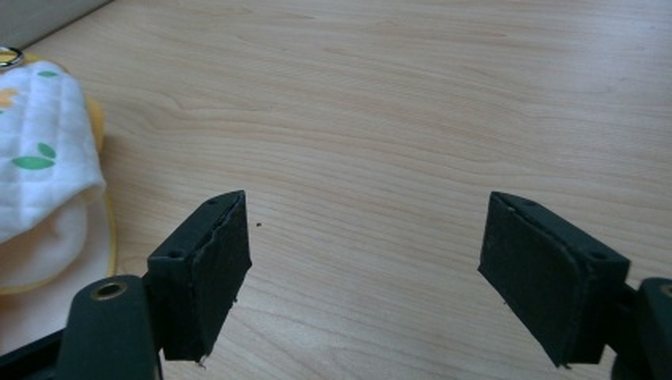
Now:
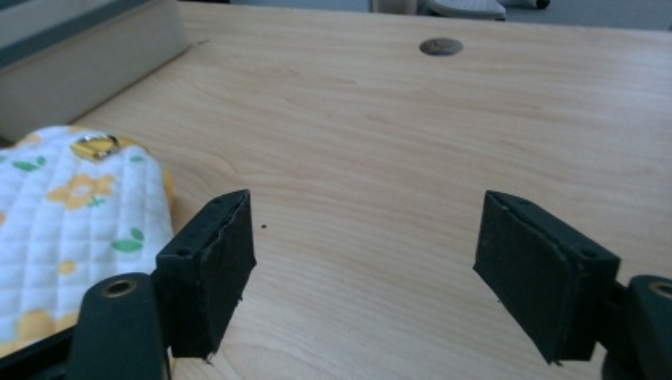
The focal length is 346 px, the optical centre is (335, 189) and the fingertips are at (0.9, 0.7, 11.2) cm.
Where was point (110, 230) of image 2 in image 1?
[9, 145]
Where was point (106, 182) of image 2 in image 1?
[7, 95]
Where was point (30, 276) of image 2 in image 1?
out of view
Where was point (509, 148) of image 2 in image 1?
[472, 73]
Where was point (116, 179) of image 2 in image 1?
[20, 93]
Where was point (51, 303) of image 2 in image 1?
out of view
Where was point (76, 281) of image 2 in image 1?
out of view
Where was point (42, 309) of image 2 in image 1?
out of view
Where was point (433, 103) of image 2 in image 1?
[395, 35]
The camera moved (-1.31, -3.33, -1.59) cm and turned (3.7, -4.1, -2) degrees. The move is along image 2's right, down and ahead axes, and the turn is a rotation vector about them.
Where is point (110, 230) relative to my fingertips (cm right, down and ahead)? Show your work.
In image 1: (9, 145)
Lens distortion: small
Without the rotation = (9, 145) rotated by (-3.7, 4.1, 2) degrees = (56, 159)
Disparity in y = 159 - 230 = -71 px
Pixels from centre = 159 - 189 = -30 px
Depth = (focal length × move down - pixels from centre × move ahead) / disparity = (346 × (-3.33) - (-30) × (-1.59)) / (-71) = (-1152.18 - 47.7) / (-71) = -1199.88 / (-71) = 16.9 cm
Right of the camera = (x - centre x) × depth / focal length = (110 - 335) × 16.9 / 346 = -11.0 cm
Down from the camera = (y - centre y) × depth / focal length = (230 - 189) × 16.9 / 346 = 2.0 cm
Offset = (right, down, depth) - fingertips = (-11.0, 2.0, 16.9) - (0.9, 0.7, 11.2) = (-11.9, 1.3, 5.7) cm
Between the fingers? no
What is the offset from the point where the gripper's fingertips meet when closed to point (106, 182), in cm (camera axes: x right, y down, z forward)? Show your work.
In image 1: (7, 95)
Lens distortion: small
Without the rotation = (7, 95) rotated by (-3.7, 4.1, 2) degrees = (58, 113)
Disparity in y = 113 - 182 = -69 px
Pixels from centre = 113 - 189 = -76 px
Depth = (focal length × move down - pixels from centre × move ahead) / disparity = (346 × (-3.33) - (-76) × (-1.59)) / (-69) = (-1152.18 - 120.84) / (-69) = -1273.02 / (-69) = 18.4 cm
Right of the camera = (x - centre x) × depth / focal length = (106 - 335) × 18.4 / 346 = -12.2 cm
Down from the camera = (y - centre y) × depth / focal length = (182 - 189) × 18.4 / 346 = -0.4 cm
Offset = (right, down, depth) - fingertips = (-12.2, -0.4, 18.4) - (0.9, 0.7, 11.2) = (-13.1, -1.1, 7.2) cm
Between the fingers? no
